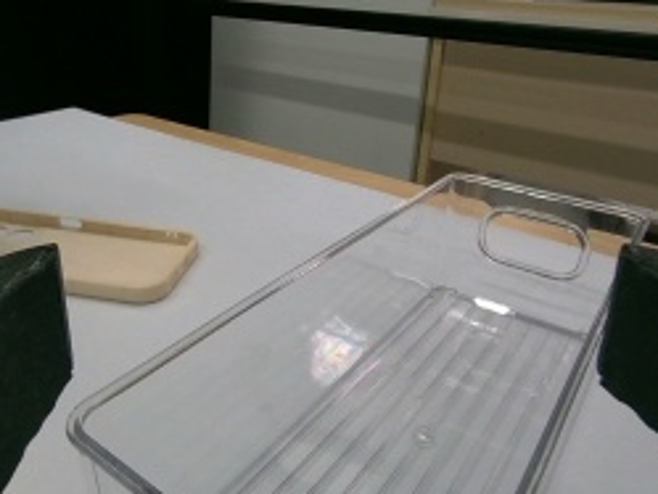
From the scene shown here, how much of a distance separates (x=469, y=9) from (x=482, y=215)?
1233 mm

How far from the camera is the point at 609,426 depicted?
0.831 feet

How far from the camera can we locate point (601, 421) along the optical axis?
0.841 ft

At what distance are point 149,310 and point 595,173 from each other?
130.9 centimetres

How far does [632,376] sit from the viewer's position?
9.2cm

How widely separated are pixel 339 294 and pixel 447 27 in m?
1.005

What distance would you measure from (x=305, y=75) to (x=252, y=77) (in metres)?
0.206

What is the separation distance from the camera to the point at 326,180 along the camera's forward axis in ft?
1.699

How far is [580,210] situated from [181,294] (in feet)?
0.705

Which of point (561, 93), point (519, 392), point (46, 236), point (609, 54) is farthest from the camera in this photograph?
point (561, 93)

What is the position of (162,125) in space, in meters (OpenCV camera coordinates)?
(-0.219, -0.160, 0.737)

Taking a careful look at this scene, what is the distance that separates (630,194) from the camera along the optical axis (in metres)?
1.361

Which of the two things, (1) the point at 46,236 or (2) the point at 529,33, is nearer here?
(1) the point at 46,236

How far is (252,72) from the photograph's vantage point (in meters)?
1.796

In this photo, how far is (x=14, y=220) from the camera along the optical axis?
39.4 centimetres

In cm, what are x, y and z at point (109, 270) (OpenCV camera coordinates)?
(-13.6, 1.5, 34.6)

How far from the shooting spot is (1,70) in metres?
1.347

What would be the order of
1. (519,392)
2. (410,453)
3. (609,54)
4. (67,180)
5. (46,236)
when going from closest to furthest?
(410,453)
(519,392)
(46,236)
(67,180)
(609,54)

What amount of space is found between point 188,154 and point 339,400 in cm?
37.9

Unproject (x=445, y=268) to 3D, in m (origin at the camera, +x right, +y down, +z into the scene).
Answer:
(0.068, 0.012, 0.345)

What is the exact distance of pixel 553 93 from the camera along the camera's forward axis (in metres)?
1.371

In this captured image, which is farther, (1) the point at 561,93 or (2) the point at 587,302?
(1) the point at 561,93
